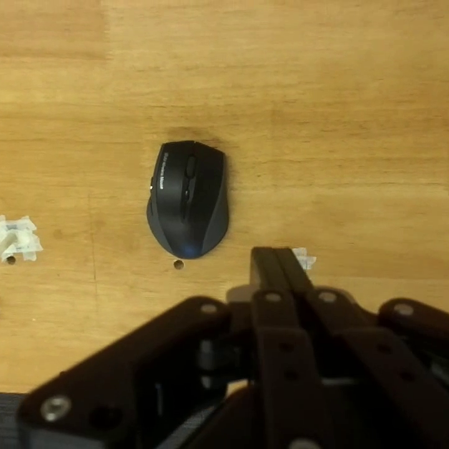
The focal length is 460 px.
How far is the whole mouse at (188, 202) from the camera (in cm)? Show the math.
True size ≈ 10.2 cm
Opposite edges: (188, 140), (188, 259)
Size in pixels = 259 − 140 = 119 px
Depth = focal length × true size / size in pixels = 460 × 10.2 / 119 = 39.4 cm
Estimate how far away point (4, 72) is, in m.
0.386
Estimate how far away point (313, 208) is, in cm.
40.0
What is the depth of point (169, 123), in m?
0.387
